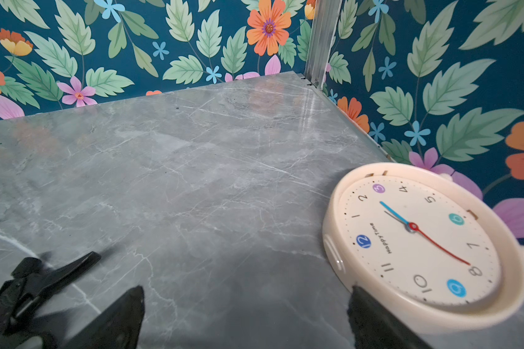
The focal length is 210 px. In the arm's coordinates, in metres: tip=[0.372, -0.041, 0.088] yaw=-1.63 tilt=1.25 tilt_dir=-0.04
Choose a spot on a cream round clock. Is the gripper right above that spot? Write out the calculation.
Cream round clock: at (418, 242)
Spot straight below the gripper: (247, 338)
Error right in the image: about 0.129 m
Error up in the image: about 0.049 m
Image right, in the arm's axes = (cos(yaw), sin(yaw)) = (cos(-1.63), sin(-1.63)) = (-0.059, -0.998)
Image up, in the arm's axes = (-sin(yaw), cos(yaw)) = (0.998, -0.059)
Move = error right * image right + error up * image up = 0.129 * (-0.059, -0.998) + 0.049 * (0.998, -0.059) = (0.041, -0.132) m
Goal = tip + move = (0.372, -0.041) + (0.041, -0.132) = (0.413, -0.173) m
Length of the move = sqrt(0.041^2 + (-0.132)^2) = 0.138 m
Lined up (within 0.02 m)? 0.138 >= 0.02, so no
